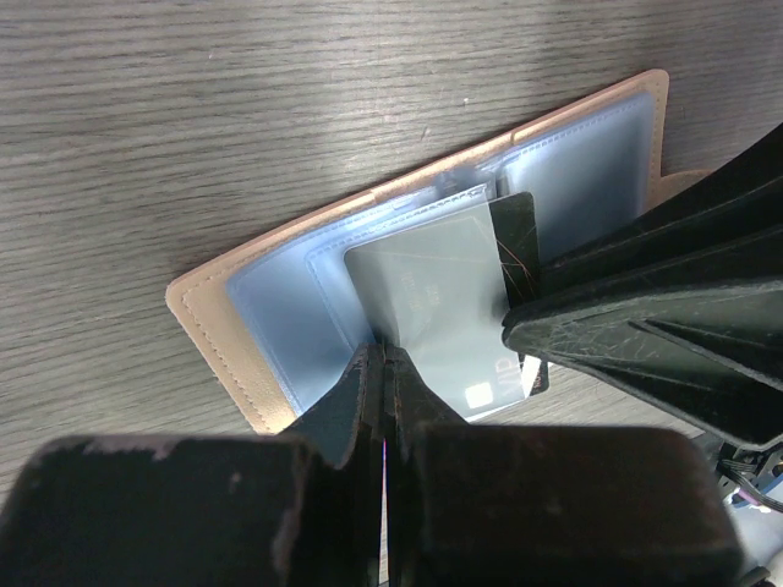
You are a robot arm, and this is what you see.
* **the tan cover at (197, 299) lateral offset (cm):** 4.6 to the left
